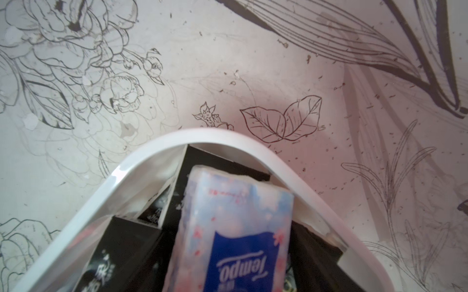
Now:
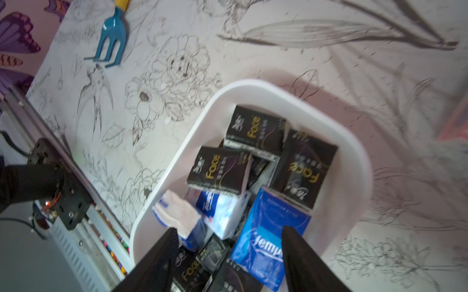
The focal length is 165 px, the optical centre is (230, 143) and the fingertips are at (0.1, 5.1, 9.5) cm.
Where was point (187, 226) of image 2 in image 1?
out of view
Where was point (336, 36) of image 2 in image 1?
[358, 50]
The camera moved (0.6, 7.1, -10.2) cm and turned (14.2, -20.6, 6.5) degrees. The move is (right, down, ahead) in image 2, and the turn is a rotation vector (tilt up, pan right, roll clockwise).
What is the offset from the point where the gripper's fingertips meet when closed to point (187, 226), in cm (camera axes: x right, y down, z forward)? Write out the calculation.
Match in image 1: out of view, so can't triangulate
Depth by eye ≈ 17.2 cm
Right of the camera ≈ -4.5 cm
Down from the camera ≈ 8.1 cm
Offset = (right, down, depth) - fingertips = (-4.5, 8.1, 17.2) - (0.1, 5.1, 9.5) = (-4.6, 3.0, 7.7) cm
If I closed now, would that point be between the fingertips? no
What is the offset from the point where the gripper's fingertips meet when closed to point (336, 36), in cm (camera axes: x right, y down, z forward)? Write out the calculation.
Match in image 1: (358, 50)
Lens distortion: small
With the camera's turn undone = (358, 50) rotated by (-14.2, 20.6, -6.5) degrees = (447, 51)
Shift in x = 447 - 336 = 111 px
Pixels from centre = 447 - 230 = 217 px
Depth = (focal length * move right - pixels from centre * move ahead) / shift = (165 * 0.6 - 217 * (-10.2)) / 111 = (99 - (-2213.4)) / 111 = 2312.4 / 111 = 20.8 cm
Right of the camera ≈ 13.4 cm
Down from the camera ≈ -12.7 cm
Offset = (right, down, depth) - fingertips = (13.4, -12.7, 20.8) - (0.1, 5.1, 9.5) = (13.3, -17.8, 11.3) cm
If I closed now, would that point be between the fingertips? no
